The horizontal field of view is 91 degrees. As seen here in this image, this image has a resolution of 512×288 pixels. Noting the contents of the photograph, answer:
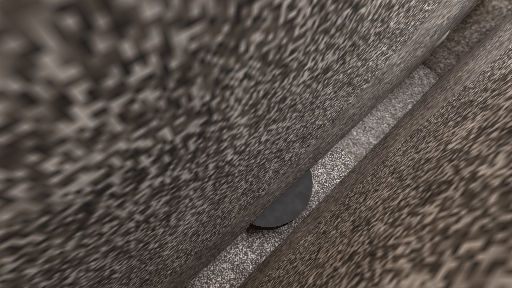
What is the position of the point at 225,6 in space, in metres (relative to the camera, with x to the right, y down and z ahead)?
(-0.015, -0.067, 0.122)

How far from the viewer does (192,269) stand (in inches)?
33.04

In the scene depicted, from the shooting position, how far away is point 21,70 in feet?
0.265

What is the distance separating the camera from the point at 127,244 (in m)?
0.256

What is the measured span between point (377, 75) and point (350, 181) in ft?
1.288

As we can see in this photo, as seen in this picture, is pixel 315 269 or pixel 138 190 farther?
pixel 315 269

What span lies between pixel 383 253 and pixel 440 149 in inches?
7.13

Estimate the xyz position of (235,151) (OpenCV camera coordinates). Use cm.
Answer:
(-2.3, 0.9, 28.8)

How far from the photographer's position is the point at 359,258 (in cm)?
22.8

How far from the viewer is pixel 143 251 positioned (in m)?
0.312

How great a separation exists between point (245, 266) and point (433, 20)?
116.3 centimetres

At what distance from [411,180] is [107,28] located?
324mm

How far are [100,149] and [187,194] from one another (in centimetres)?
15.4

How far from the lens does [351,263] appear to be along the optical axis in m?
0.234

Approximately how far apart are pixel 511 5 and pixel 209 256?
1.983 metres

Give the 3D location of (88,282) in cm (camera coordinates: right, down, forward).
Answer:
(-16.9, 14.0, 25.5)

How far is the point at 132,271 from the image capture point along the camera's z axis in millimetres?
341

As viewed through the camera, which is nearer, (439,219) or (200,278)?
(439,219)

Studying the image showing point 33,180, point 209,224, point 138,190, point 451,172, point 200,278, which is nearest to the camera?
point 33,180

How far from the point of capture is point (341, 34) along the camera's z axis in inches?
10.26

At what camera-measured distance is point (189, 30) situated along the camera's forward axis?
0.385 feet

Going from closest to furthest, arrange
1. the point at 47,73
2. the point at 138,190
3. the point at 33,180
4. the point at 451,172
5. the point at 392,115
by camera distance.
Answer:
the point at 47,73 → the point at 33,180 → the point at 138,190 → the point at 451,172 → the point at 392,115

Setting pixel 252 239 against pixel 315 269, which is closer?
pixel 315 269
